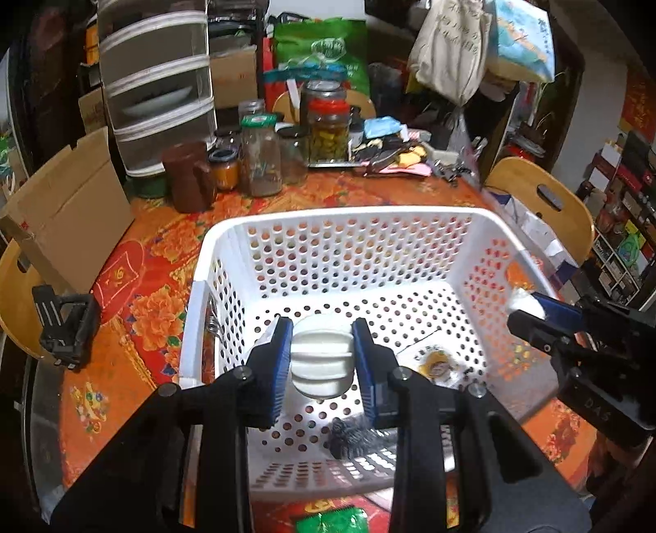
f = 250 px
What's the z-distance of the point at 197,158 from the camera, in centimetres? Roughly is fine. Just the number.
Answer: 36
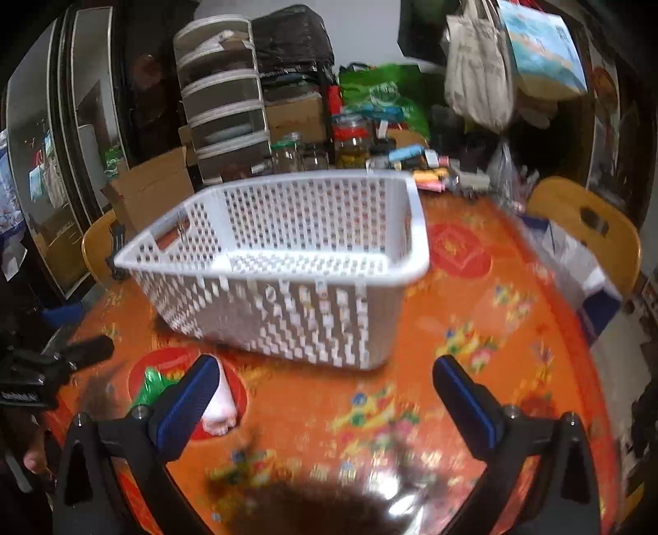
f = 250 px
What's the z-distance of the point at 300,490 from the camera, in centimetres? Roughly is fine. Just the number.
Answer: 14
